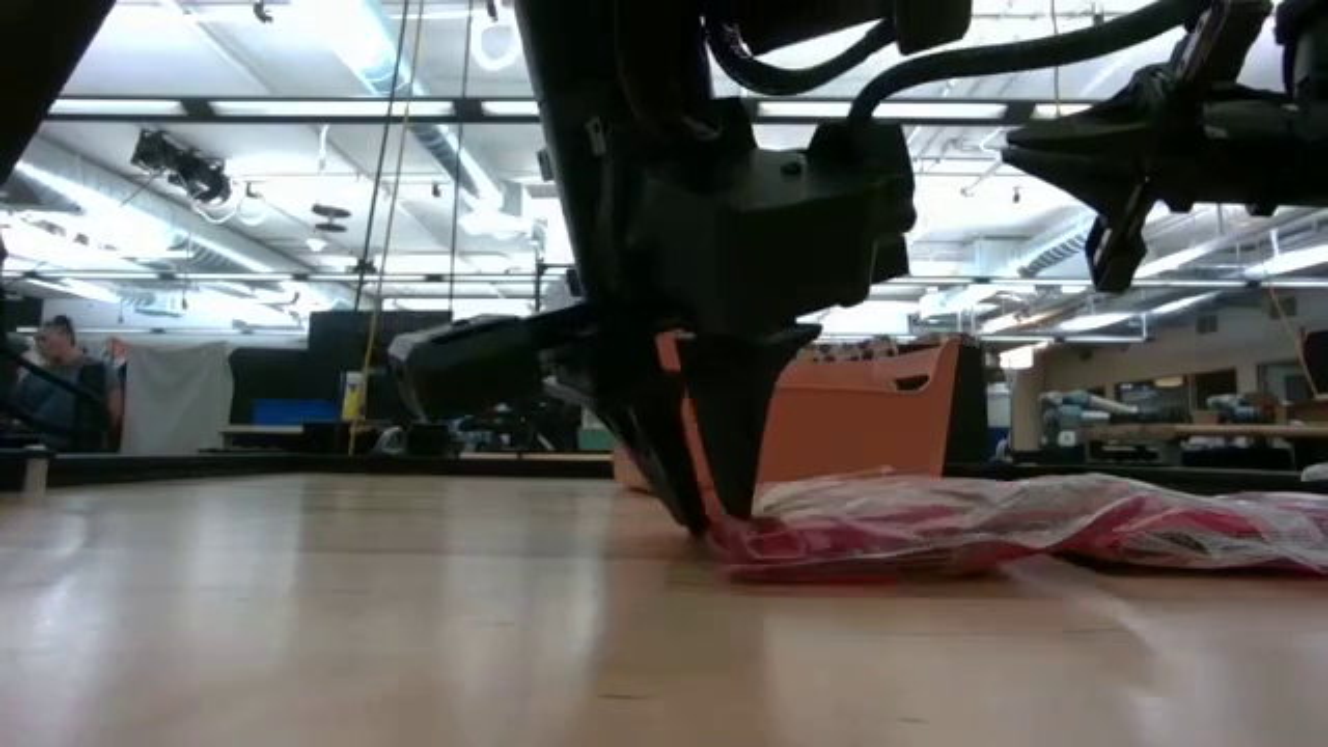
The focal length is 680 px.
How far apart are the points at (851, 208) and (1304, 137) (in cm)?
36.8
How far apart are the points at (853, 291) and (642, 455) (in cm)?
10.1
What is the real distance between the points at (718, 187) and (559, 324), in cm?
7.1
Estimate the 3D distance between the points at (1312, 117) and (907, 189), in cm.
35.3
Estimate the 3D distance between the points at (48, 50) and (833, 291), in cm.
41.4
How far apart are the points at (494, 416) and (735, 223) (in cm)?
8.0
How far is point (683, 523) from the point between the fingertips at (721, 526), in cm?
1.5
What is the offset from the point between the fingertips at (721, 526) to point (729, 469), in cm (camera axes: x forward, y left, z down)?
0.0, -0.3, -2.1
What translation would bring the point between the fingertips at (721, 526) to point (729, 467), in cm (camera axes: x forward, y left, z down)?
-0.1, -0.3, -2.2
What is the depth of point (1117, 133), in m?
0.384
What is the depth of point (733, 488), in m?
0.253
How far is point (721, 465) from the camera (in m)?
0.258
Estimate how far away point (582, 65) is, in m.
0.194
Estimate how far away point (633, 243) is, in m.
0.187
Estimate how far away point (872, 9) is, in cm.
18.6
